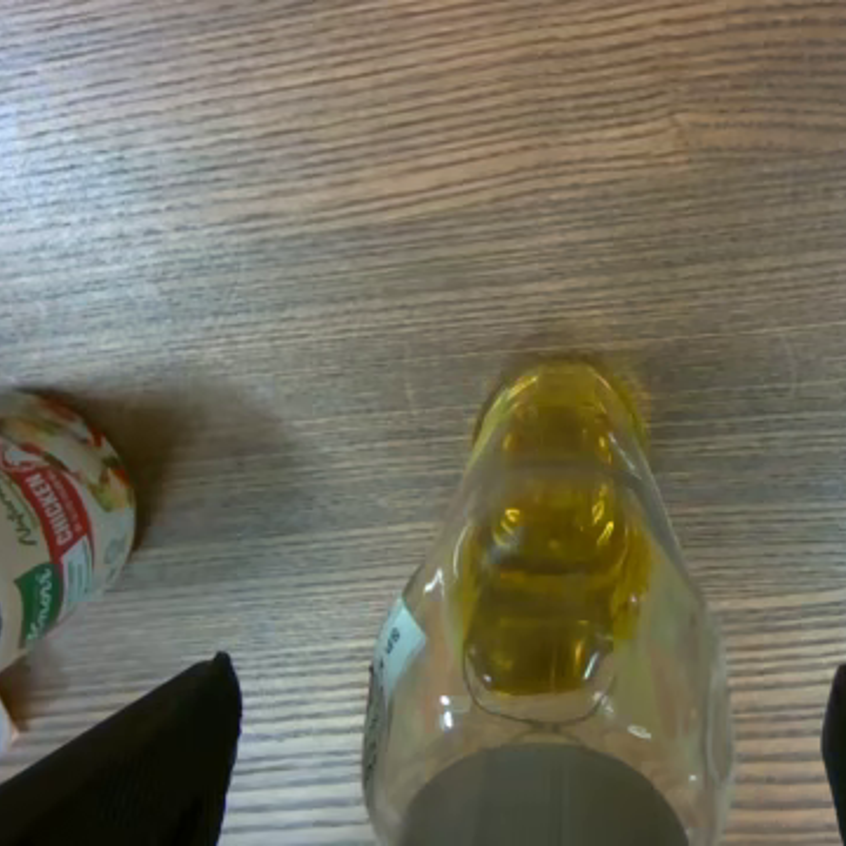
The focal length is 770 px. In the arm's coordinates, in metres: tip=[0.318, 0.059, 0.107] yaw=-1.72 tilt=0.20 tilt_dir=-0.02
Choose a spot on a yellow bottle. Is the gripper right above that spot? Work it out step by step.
Yellow bottle: pixel (551, 713)
Going straight down, the gripper lands at: (528, 701)
Offset right in the picture ≈ 0.003 m
Offset up in the picture ≈ 0.011 m
Picture right, in the arm's axes = (cos(yaw), sin(yaw)) = (cos(-1.72), sin(-1.72)) = (-0.149, -0.989)
Picture up, in the arm's axes = (-sin(yaw), cos(yaw)) = (0.989, -0.149)
Move = offset right × picture right + offset up × picture up = 0.003 × (-0.149, -0.989) + 0.011 × (0.989, -0.149) = (0.010, -0.005) m
Goal = tip + move = (0.318, 0.059) + (0.010, -0.005) = (0.328, 0.054) m
Distance to move = √(0.010² + (-0.005)²) = 0.011 m
Lined up (within 0.02 m)? 0.011 < 0.02, so yes
